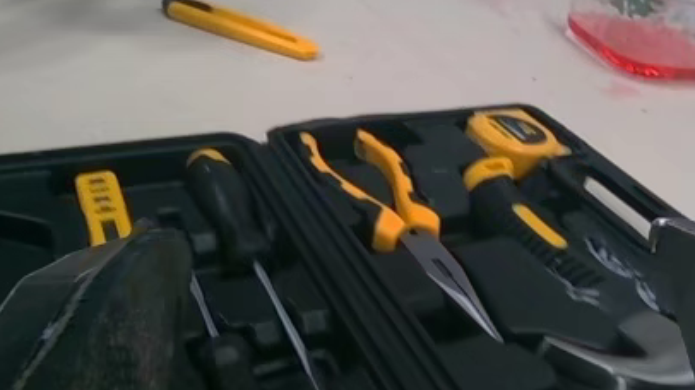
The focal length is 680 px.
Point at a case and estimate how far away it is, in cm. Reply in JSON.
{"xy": [348, 277], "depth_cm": 27.1}
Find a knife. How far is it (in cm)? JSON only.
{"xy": [245, 29], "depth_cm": 53.1}
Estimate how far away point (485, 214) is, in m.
0.332
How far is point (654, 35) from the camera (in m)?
0.602
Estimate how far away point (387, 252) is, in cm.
29.1
